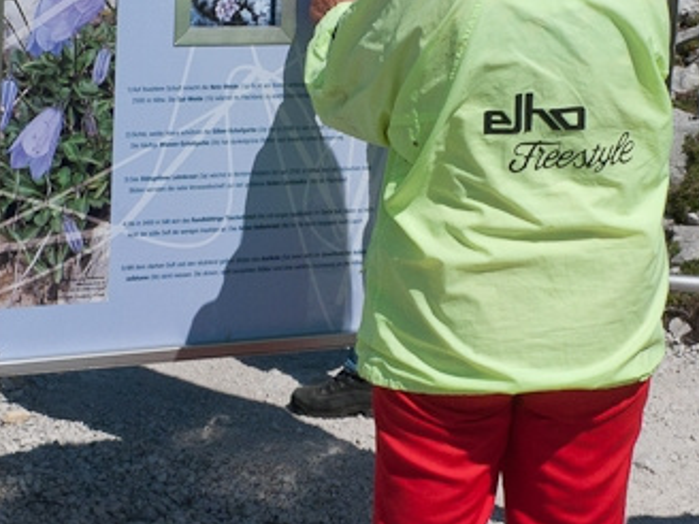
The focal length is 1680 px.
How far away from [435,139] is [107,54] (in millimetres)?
889

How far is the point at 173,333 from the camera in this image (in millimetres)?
3795

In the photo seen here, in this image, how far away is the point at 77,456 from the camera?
17.5ft

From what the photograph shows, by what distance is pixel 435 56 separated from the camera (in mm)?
2895

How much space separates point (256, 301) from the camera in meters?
3.85

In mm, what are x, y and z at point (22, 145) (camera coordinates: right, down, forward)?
(-674, -241, 3477)

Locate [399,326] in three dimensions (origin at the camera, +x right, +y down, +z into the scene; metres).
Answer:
(0.09, 0.12, 3.07)

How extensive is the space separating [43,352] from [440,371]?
3.43 ft

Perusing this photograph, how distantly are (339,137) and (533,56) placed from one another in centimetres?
100

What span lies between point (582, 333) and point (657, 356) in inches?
9.3

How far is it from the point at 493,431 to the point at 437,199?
46cm

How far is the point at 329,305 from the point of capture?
395 centimetres

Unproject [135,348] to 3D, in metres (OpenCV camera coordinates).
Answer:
(-0.47, 0.19, 3.76)

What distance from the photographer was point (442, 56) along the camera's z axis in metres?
2.89

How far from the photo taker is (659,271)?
3.21 metres

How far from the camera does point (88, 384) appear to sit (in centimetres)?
593

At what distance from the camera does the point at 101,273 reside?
12.1 feet

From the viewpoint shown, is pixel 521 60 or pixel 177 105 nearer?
pixel 521 60

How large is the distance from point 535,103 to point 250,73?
3.02ft
